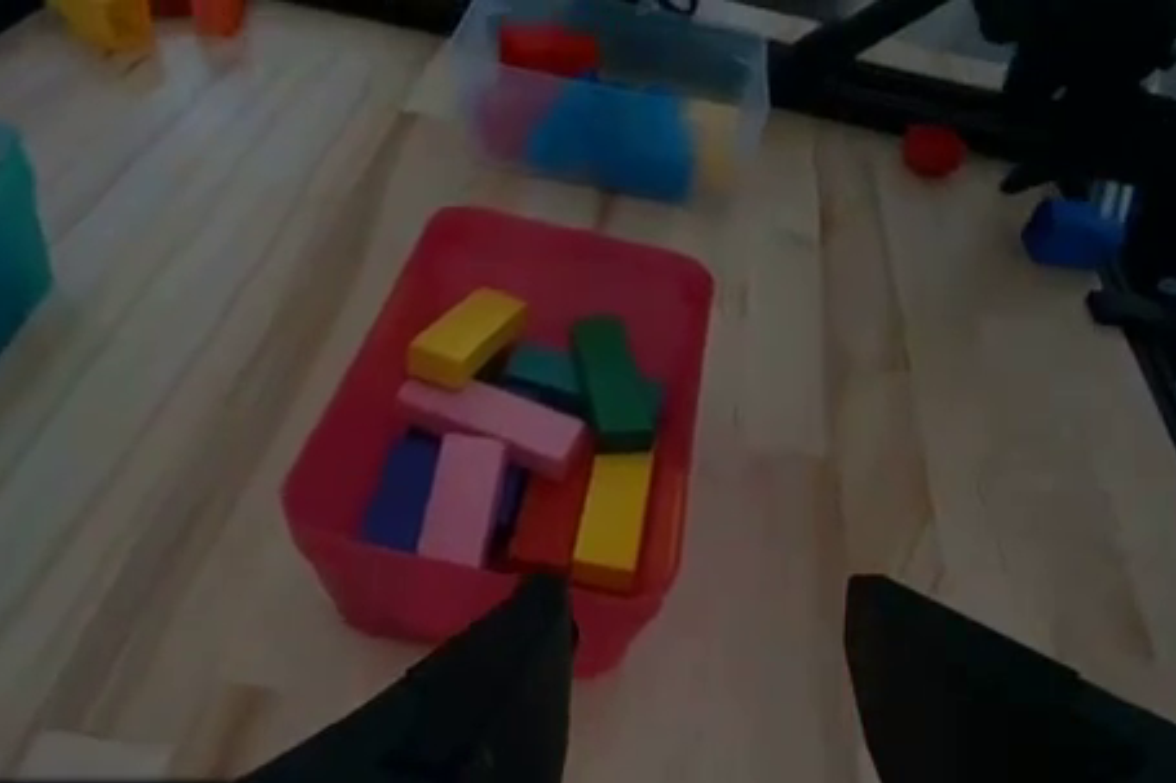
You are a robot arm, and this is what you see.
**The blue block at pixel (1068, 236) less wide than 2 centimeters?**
No

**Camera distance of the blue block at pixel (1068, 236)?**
Around 54 centimeters

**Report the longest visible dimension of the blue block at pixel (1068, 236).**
Around 6 centimeters

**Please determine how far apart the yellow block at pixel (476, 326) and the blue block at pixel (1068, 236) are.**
Around 40 centimeters

